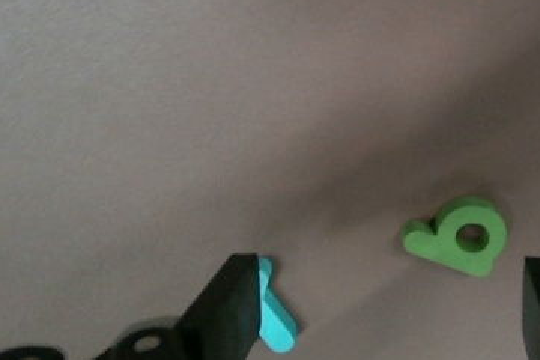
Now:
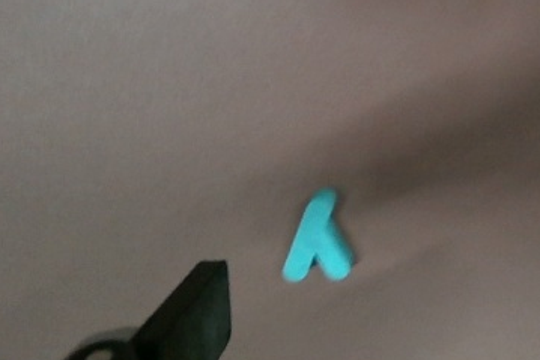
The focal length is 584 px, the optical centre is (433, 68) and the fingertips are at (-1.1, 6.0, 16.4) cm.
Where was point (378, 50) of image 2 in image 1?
[303, 75]
